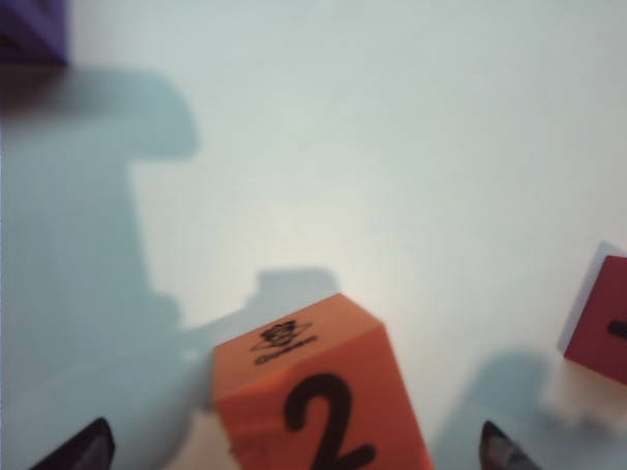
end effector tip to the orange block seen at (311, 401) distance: 36 mm
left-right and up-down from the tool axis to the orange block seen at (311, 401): 1 mm right, 21 mm down
